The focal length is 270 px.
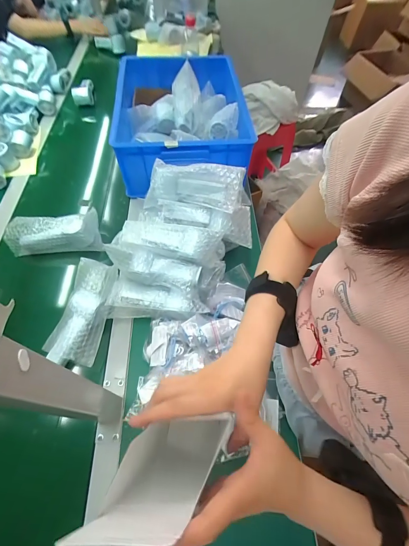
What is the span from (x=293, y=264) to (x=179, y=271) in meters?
0.227

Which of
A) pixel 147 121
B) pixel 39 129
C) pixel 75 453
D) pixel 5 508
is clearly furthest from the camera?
pixel 39 129

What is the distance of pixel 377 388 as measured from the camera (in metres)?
0.193

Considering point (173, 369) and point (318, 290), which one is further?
point (173, 369)

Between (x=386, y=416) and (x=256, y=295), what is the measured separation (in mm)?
171

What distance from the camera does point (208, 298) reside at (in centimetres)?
52.7

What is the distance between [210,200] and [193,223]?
6.1 cm

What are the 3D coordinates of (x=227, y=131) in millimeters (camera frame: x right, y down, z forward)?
(65, -392, 739)

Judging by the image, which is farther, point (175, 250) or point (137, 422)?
point (175, 250)

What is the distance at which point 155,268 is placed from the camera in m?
0.521

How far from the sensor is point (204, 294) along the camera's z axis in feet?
1.783

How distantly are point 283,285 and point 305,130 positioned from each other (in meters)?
2.353

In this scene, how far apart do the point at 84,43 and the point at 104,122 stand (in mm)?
322

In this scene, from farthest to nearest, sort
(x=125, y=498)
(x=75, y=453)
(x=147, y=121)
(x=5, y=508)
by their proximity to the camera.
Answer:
(x=147, y=121), (x=75, y=453), (x=5, y=508), (x=125, y=498)

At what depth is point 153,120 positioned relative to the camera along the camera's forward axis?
75.1cm

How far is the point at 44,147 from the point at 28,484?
903mm

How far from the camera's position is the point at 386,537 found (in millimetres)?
232

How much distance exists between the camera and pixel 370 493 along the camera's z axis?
25.8 centimetres

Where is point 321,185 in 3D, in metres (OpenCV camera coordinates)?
(0.114, -0.084, 0.259)

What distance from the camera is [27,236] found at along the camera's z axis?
0.604m

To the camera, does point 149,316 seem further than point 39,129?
No

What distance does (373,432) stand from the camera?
0.199m

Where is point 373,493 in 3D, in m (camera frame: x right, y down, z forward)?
(0.163, 0.213, 0.258)
